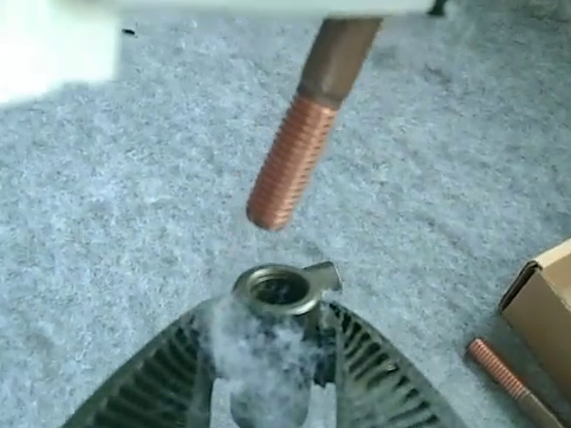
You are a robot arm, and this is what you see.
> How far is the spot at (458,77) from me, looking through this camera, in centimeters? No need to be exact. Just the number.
34
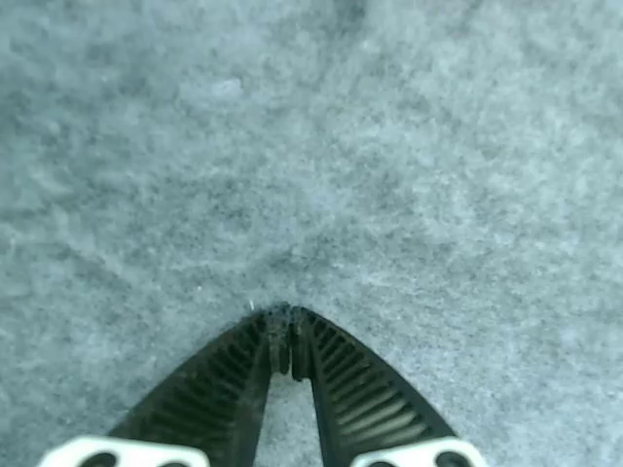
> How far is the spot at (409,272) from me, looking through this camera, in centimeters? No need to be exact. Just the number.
12
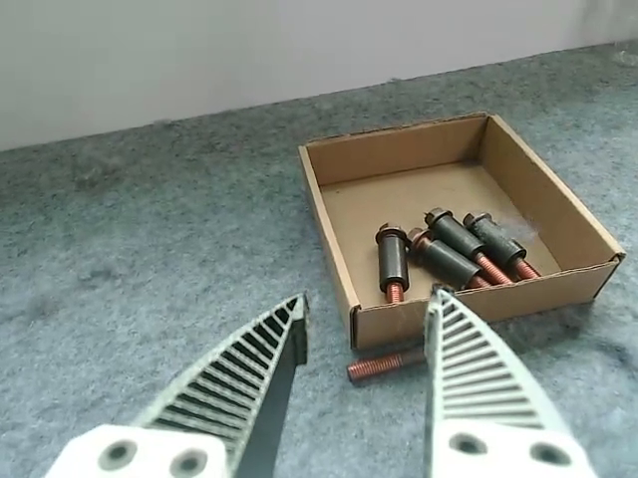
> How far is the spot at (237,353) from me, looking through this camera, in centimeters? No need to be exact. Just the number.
10
